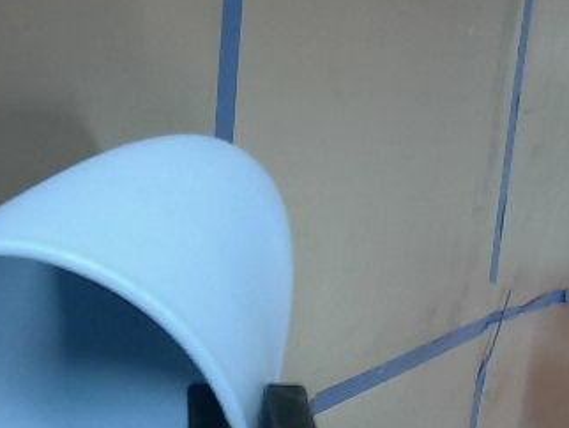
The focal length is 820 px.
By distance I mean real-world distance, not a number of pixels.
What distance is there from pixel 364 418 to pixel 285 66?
6.71 inches

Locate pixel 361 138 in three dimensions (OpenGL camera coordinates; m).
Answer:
(0.031, 0.031, -0.345)

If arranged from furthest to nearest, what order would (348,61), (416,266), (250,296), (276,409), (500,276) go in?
(500,276) > (416,266) > (348,61) > (250,296) > (276,409)

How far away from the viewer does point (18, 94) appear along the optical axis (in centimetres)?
20.5

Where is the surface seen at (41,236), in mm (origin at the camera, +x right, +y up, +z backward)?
(-42, -4, -137)

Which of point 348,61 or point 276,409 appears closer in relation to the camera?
point 276,409

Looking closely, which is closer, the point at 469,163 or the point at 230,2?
the point at 230,2

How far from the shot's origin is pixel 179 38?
24.9 cm

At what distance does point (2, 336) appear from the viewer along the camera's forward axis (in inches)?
7.36

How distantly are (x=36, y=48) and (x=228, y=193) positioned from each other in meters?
0.066

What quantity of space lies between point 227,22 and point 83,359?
0.122 metres

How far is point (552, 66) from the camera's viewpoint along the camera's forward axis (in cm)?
50.4

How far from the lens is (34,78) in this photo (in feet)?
0.681

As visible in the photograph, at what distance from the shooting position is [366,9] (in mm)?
334

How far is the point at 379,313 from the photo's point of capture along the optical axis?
14.79 inches

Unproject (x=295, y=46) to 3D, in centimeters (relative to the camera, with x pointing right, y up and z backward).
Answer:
(0.4, 6.0, -30.0)

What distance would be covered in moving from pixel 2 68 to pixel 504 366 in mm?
390

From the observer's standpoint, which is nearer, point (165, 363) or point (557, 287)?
point (165, 363)

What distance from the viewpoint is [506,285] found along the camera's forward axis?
1.621ft

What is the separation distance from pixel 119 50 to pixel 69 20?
0.76 inches

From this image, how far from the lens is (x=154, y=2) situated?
239mm

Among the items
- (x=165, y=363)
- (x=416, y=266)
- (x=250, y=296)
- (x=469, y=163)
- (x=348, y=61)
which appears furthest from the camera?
(x=469, y=163)

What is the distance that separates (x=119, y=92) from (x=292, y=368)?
142mm
